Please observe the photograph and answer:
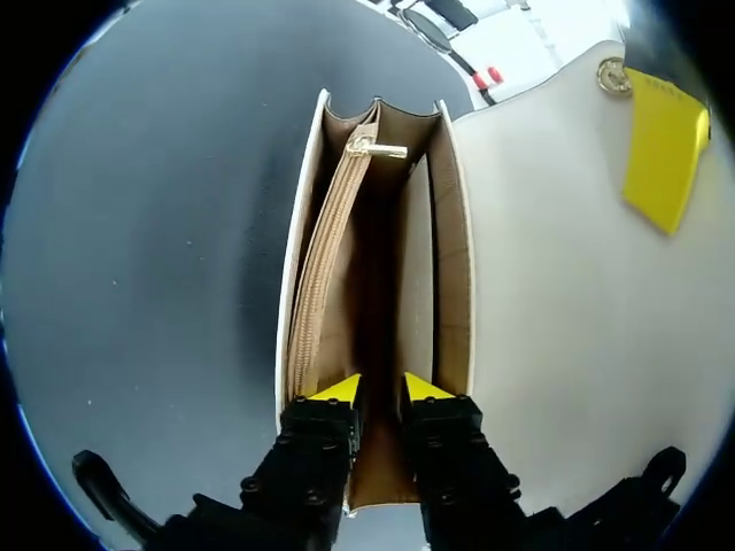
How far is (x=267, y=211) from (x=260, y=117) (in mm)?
89

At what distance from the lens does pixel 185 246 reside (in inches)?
4.94

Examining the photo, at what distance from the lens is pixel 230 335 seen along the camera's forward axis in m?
0.147

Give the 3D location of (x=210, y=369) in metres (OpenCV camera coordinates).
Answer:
(-0.122, 0.061, 0.135)

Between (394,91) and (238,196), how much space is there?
257mm

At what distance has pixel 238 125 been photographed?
141 mm

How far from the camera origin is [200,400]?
0.127 m

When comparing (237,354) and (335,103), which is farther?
(335,103)

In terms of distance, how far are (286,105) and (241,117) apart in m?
0.046

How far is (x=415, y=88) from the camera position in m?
0.283

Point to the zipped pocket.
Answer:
(327, 264)

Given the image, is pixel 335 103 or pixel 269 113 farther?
pixel 335 103

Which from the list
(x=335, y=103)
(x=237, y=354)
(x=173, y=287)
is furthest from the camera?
(x=335, y=103)

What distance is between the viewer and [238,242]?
15.2 cm

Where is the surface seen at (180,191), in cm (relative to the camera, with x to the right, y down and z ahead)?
(-14.2, -6.6, 11.9)

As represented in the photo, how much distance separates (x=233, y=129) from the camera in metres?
0.139

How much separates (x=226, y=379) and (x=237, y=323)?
1.74 inches

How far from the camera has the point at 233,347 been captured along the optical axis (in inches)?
5.85
